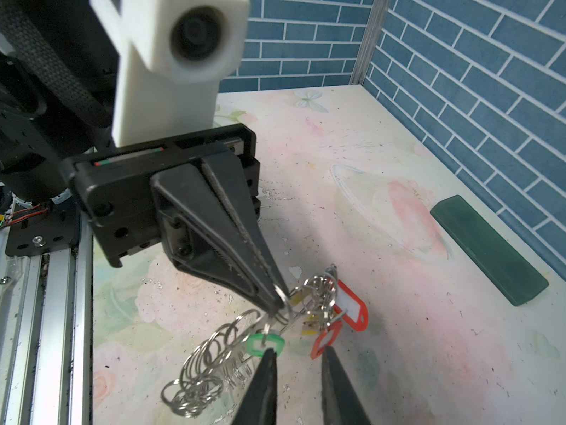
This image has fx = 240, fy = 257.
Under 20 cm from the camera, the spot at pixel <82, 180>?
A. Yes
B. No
A
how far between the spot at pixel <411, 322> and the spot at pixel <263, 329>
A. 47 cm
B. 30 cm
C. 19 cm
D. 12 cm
B
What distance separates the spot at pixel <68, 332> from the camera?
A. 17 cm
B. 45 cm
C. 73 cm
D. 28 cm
D
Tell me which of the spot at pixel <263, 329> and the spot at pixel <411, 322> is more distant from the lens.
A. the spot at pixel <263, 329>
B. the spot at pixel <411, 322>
B
